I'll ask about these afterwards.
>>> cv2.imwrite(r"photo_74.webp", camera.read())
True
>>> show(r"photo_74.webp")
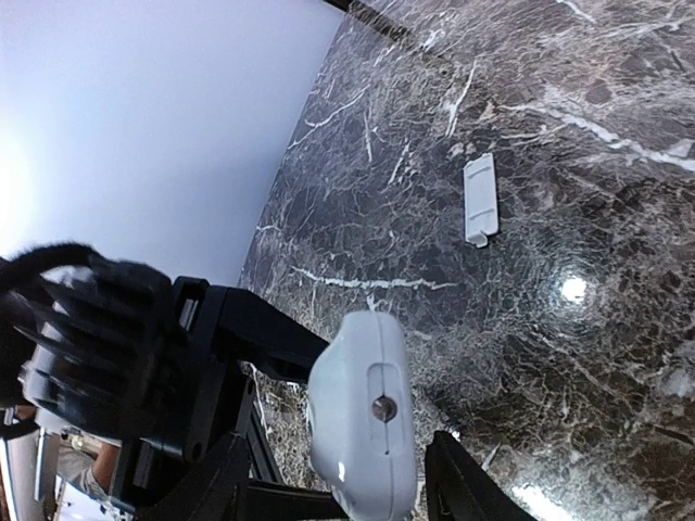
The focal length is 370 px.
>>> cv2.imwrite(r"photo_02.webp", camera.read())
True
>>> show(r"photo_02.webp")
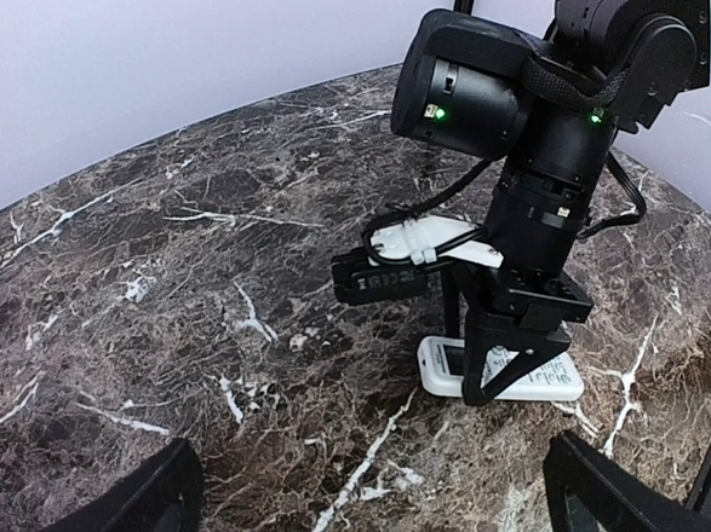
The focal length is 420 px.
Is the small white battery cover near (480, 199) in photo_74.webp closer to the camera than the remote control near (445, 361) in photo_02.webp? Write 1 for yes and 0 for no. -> 1
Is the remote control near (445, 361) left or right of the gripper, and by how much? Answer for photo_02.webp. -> Right: 5.1 centimeters.
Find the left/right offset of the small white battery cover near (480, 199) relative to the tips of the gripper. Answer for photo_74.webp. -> Right: 8.5 centimeters.
